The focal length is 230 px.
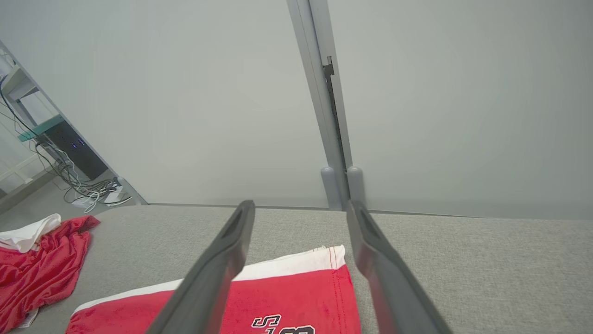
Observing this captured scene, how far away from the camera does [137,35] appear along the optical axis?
1.721 ft

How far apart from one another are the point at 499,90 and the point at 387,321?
0.49m

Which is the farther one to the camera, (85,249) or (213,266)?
(85,249)

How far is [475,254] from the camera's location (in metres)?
0.22

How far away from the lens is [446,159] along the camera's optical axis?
1.599ft

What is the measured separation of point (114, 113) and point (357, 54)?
78.2 centimetres

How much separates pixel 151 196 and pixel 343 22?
1.03 m

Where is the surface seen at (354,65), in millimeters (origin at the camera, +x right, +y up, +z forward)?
(107, 228, 429)

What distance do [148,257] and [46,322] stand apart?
0.491 feet

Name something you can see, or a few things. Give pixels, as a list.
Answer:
- floor [38,202]

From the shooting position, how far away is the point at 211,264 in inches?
2.77

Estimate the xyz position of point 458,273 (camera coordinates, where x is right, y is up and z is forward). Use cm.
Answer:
(15.2, -8.2, 21.1)

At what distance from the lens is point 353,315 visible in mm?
194

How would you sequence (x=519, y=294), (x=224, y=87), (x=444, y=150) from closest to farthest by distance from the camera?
(x=519, y=294) → (x=444, y=150) → (x=224, y=87)

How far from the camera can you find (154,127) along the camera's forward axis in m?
0.72

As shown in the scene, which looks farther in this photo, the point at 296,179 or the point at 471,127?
the point at 296,179

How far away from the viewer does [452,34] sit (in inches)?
13.76

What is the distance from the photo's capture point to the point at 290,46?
0.44m
